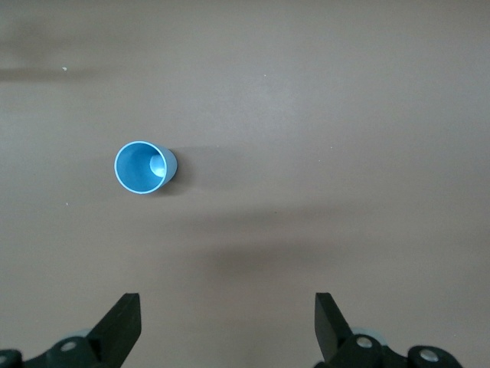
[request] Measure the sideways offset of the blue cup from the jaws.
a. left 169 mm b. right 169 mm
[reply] a
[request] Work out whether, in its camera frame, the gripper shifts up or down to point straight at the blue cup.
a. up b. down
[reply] a
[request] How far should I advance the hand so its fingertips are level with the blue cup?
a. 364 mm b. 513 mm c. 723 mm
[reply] a
